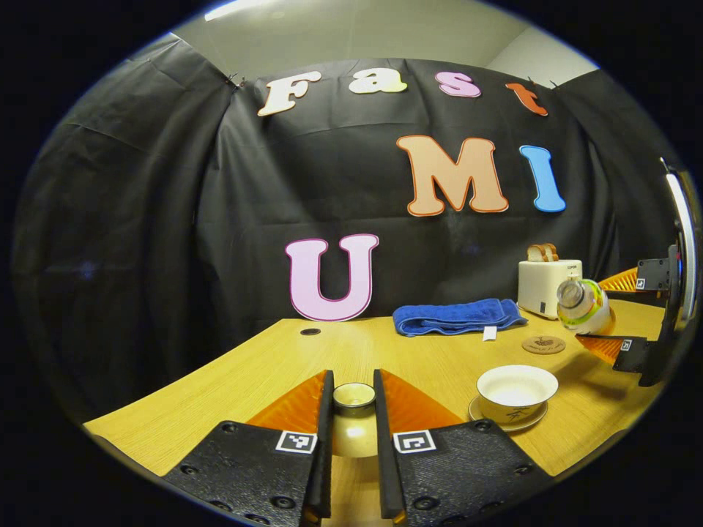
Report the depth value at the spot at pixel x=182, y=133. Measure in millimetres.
562 mm.
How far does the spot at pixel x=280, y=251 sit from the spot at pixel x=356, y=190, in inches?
13.2 in.
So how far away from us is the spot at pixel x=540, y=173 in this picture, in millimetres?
580 mm.
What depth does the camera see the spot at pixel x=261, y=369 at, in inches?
13.3 in.
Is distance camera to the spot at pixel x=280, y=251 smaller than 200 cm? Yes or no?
Yes.
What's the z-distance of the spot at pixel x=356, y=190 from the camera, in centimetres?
70.7 cm.
